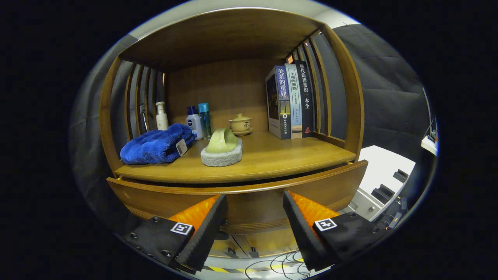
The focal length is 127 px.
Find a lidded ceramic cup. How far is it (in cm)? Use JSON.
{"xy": [241, 124], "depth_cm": 44.4}
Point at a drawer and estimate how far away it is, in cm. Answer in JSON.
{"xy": [249, 196], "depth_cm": 13.3}
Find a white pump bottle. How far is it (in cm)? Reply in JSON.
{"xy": [160, 115], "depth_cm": 38.5}
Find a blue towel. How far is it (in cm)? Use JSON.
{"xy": [155, 145], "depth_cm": 20.9}
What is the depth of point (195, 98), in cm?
48.7
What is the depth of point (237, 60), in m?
0.446
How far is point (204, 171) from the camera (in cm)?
20.0
